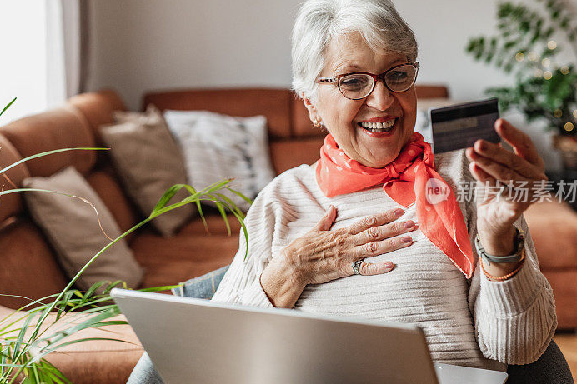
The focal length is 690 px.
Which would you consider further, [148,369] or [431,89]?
[431,89]

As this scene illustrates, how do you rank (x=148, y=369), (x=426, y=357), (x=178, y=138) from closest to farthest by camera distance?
(x=426, y=357) < (x=148, y=369) < (x=178, y=138)

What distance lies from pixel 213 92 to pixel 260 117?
29cm

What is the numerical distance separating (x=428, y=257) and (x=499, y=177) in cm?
38

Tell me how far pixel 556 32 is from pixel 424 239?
2.75 m

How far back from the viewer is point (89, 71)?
140 inches

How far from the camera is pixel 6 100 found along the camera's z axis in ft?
9.50

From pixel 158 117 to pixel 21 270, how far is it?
1405 millimetres

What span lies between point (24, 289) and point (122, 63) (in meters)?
2.15

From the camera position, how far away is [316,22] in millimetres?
1352

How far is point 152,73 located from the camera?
3.89m

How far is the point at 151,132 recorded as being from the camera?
3.13 m

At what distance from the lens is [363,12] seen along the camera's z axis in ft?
4.29

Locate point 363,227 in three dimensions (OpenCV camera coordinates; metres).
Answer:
(0.14, 0.07, 1.28)

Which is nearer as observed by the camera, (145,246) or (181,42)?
(145,246)

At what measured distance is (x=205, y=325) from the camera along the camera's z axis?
0.89 m

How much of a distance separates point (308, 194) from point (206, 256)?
4.45 feet

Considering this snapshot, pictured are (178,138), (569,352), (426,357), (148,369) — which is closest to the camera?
(426,357)

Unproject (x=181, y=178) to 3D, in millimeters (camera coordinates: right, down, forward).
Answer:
(-488, -61, 3146)

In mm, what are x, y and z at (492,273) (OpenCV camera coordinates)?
(300, 120, 1023)

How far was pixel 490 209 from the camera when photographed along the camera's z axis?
0.93m

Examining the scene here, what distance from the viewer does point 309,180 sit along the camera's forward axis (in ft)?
4.87

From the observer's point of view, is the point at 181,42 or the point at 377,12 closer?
the point at 377,12
